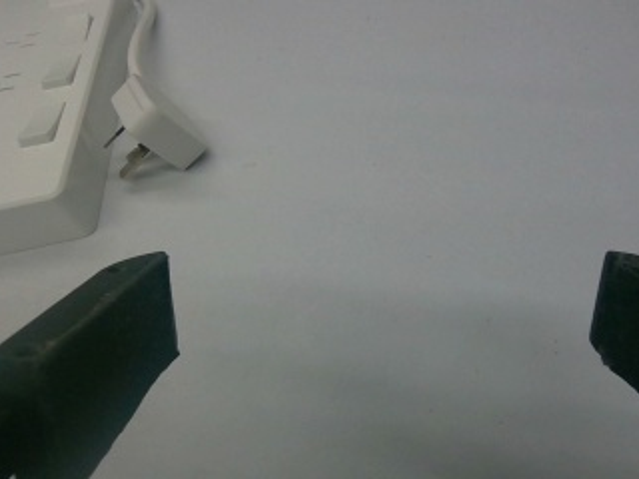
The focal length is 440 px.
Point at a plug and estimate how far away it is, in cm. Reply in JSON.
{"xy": [154, 122], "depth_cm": 17.6}
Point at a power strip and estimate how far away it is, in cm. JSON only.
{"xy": [16, 112], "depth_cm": 19.9}
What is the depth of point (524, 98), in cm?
21.0
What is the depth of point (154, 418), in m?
0.132
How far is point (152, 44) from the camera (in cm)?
27.7
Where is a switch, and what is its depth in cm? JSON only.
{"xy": [36, 134], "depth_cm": 18.2}
